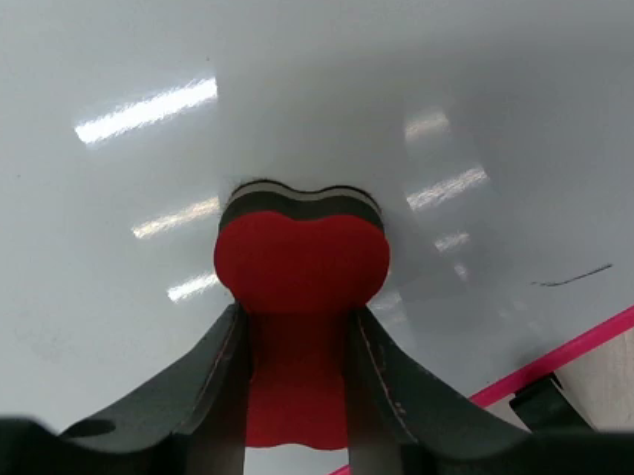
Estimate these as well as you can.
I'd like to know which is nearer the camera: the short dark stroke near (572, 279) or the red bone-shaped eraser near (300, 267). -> the red bone-shaped eraser
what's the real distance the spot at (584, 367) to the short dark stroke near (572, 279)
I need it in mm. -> 45 mm
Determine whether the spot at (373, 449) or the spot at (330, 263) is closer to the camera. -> the spot at (373, 449)
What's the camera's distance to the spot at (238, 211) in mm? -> 130 mm
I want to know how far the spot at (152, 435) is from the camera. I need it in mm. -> 69 mm
